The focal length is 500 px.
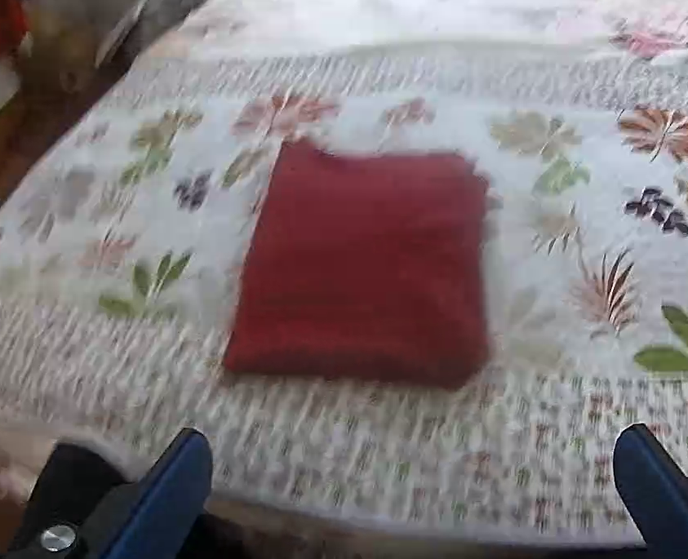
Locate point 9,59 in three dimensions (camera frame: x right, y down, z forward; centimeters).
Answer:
(-156.7, -98.9, 175.8)

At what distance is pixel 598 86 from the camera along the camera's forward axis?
730mm

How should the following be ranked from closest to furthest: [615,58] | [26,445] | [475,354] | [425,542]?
[425,542] < [475,354] < [26,445] < [615,58]

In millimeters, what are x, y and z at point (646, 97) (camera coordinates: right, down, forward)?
(490, -308, 682)

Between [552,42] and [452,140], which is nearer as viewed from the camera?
[452,140]

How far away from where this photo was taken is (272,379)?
47.2 centimetres

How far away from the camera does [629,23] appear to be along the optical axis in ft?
2.88

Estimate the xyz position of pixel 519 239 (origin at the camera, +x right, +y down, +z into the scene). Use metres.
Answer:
(0.195, -0.045, 0.537)

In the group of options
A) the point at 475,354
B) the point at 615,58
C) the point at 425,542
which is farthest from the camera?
the point at 615,58

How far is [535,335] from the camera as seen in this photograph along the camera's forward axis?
0.46 m

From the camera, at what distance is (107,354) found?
1.695ft

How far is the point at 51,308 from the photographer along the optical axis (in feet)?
1.89

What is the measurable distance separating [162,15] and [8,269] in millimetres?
1971

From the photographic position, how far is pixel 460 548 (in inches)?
14.14

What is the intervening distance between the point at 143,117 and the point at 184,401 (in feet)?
2.03

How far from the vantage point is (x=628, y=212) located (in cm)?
53.3

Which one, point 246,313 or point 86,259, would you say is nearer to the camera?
point 246,313

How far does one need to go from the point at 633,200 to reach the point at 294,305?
0.43 m

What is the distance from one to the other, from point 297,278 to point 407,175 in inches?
7.11

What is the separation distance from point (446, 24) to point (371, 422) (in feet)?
2.90

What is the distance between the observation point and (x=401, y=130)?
71.1 centimetres

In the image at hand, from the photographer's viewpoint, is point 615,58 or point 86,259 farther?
point 615,58

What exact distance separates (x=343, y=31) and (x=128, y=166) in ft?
1.81
